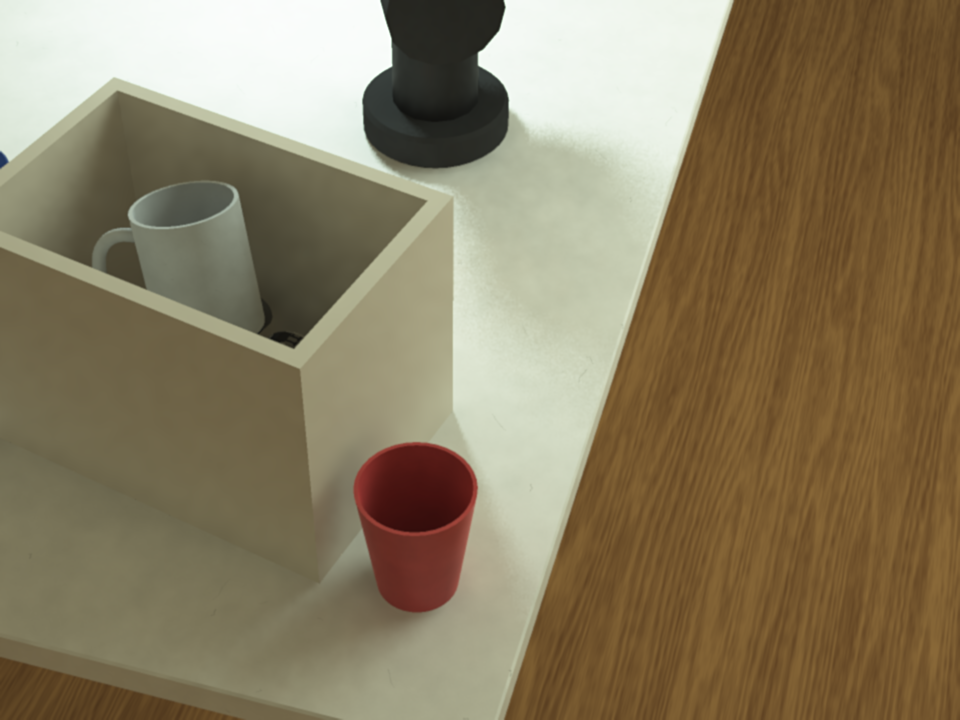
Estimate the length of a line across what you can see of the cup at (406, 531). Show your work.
True size ≈ 12.0 cm
Edge pixels: (391, 604), (425, 443)
Size in the image = √((425 − 391)² + (604 − 443)²) = 165 px
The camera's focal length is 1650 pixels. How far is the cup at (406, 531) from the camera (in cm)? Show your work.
Depth = focal length × true size ÷ size in the image = 1650 × 12.0 ÷ 165 = 120.0 cm
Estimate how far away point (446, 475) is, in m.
1.171
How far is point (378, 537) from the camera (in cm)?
112.0
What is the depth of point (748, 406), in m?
2.352
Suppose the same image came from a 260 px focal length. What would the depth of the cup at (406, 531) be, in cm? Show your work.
Depth = focal length × true size ÷ size in the image = 260 × 12.0 ÷ 165 = 18.9 cm
